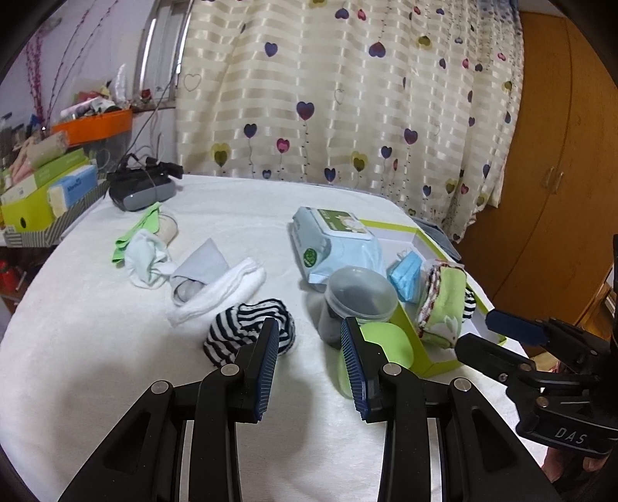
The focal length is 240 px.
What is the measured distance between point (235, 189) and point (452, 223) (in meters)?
0.978

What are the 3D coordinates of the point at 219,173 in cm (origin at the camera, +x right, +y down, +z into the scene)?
(-27.0, -27.0, 64.9)

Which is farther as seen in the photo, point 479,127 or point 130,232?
point 479,127

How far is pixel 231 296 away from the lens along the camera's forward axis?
0.202 m

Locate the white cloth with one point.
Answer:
(116, 348)

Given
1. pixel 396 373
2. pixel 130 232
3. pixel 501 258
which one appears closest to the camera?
pixel 396 373

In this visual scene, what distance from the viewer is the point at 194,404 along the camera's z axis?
0.063 m

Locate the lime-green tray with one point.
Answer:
[406, 328]

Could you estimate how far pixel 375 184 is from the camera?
829mm

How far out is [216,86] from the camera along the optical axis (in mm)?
483

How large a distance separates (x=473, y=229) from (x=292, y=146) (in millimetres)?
915

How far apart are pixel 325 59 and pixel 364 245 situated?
0.637 metres

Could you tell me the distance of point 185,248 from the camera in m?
0.306

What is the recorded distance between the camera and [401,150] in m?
0.807

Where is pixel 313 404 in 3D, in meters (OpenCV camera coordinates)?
(0.004, 0.119, 0.174)

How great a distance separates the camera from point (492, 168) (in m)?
0.746

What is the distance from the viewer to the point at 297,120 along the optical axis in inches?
26.42

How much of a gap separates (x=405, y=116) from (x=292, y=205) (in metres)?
0.634

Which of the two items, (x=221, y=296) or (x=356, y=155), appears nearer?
(x=221, y=296)
